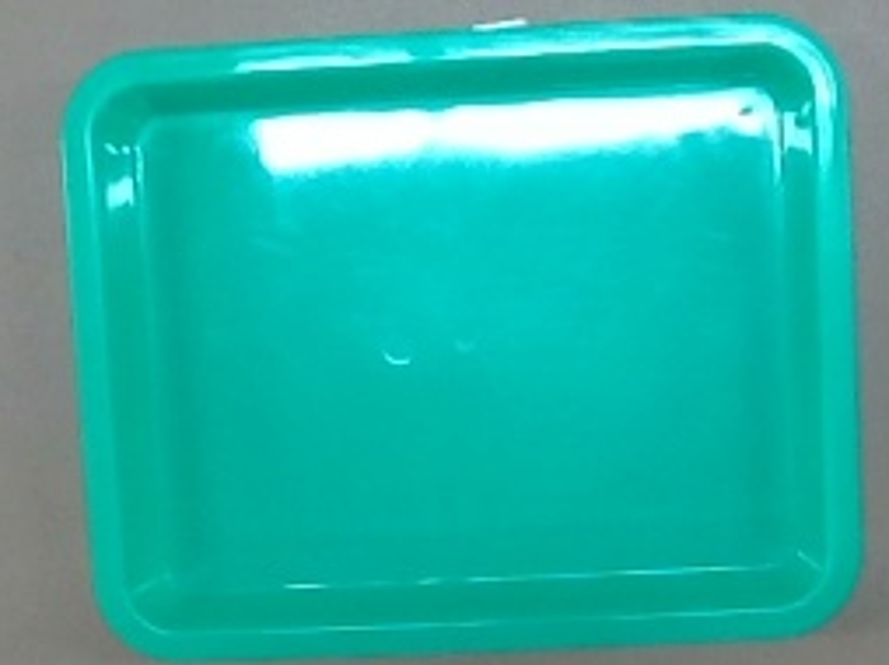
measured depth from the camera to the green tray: 604 mm
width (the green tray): 329 mm
